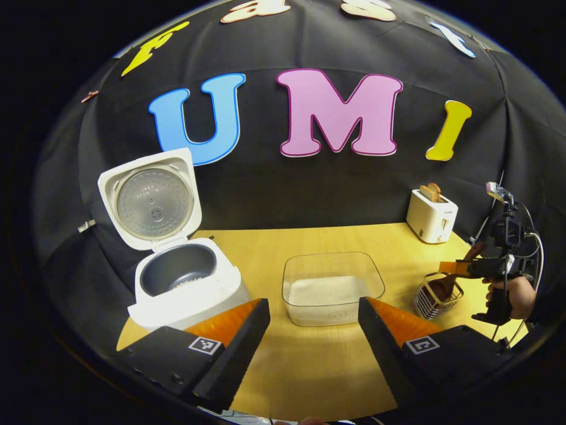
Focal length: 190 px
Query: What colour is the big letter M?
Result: The letter M is pink.
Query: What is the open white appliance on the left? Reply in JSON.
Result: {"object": "rice cooker"}
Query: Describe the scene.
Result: A wooden-topped table holds several items, including a clear plastic container in the middle, in front of a black cloth backdrop with large colourful letters. Gripper jaws reach in from the bottom of the view. At the right, a hand holds another device near a small striped container.
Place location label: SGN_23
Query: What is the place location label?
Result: It is SGN_23.
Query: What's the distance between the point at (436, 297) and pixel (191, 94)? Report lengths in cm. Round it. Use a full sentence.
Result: The actual distance between the point at (436, 297) and pixel (191, 94) is close to 85 cm.
